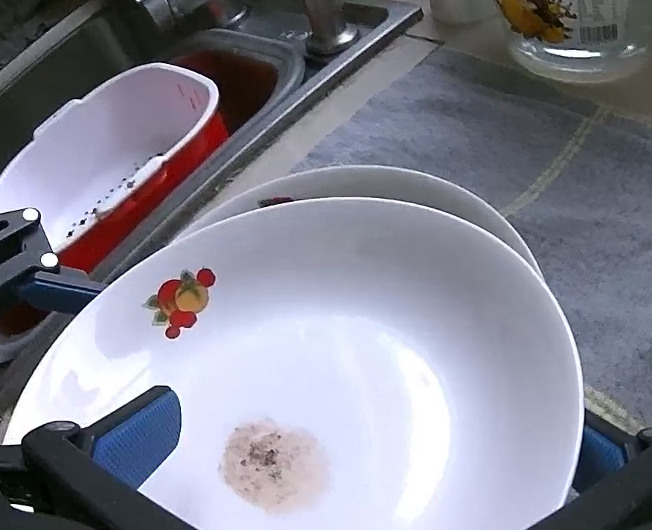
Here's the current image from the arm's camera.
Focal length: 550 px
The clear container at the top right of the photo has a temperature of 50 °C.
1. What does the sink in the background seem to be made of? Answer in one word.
Metal
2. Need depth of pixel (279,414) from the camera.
17.4cm
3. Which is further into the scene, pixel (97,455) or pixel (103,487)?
pixel (97,455)
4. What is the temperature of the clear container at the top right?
50 °C
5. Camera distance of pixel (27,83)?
72.1cm
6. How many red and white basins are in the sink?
Just one
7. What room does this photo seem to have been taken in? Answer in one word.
Kitchen
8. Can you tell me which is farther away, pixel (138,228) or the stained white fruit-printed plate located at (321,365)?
pixel (138,228)
